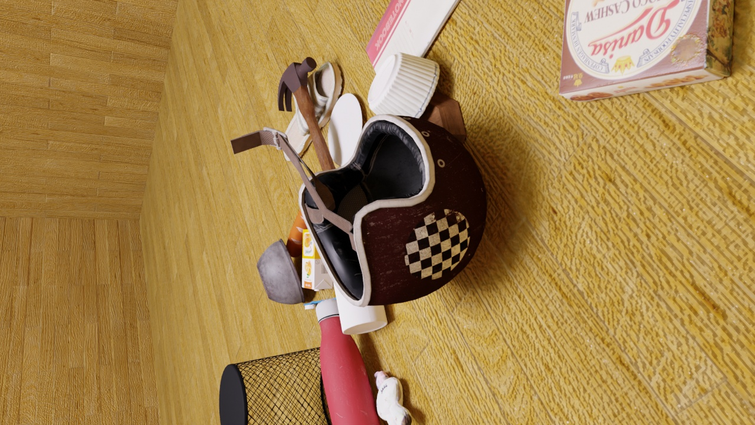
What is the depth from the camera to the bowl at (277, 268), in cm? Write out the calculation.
Edge pixels: (271, 244), (295, 304)
Actual size parallel to the image plane ≈ 13.6 cm
Apparent size = √((295 - 271)² + (304 - 244)²) = 65 px
Focal length ≈ 540 px
Distance = focal length × actual size / apparent size = 540 × 13.6 / 65 = 113.0 cm
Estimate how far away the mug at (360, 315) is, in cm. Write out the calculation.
Edge pixels: (337, 308), (385, 308)
Actual size parallel to the image plane ≈ 7.9 cm
Apparent size = 385 - 337 = 48 px
Distance = focal length × actual size / apparent size = 540 × 7.9 / 48 = 88.9 cm
